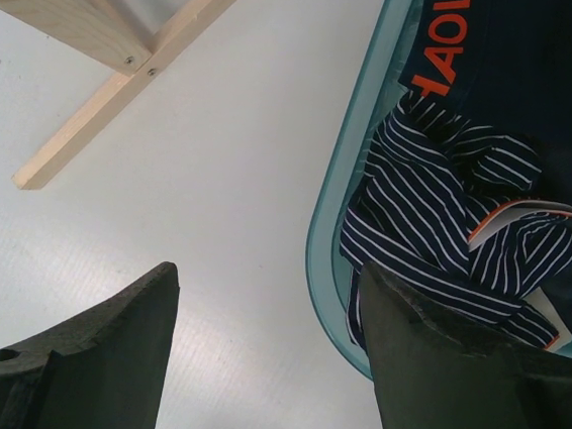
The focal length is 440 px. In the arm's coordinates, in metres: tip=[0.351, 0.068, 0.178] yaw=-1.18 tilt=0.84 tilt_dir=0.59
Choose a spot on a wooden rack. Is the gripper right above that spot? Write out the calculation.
Wooden rack: pixel (63, 6)
Going straight down, the gripper lands at: (302, 242)
Error right in the image ~ -0.116 m
Error up in the image ~ 0.118 m
Image right, in the arm's axes = (cos(yaw), sin(yaw)) = (cos(-1.18), sin(-1.18)) = (0.381, -0.925)
Image up, in the arm's axes = (-sin(yaw), cos(yaw)) = (0.925, 0.381)
Move = error right * image right + error up * image up = -0.116 * (0.381, -0.925) + 0.118 * (0.925, 0.381) = (0.065, 0.152) m
New position = tip + move = (0.351, 0.068) + (0.065, 0.152) = (0.416, 0.220) m
Length of the move = sqrt(0.065**2 + 0.152**2) = 0.165 m
Lined up (within 0.02 m)? 0.165 >= 0.02, so no
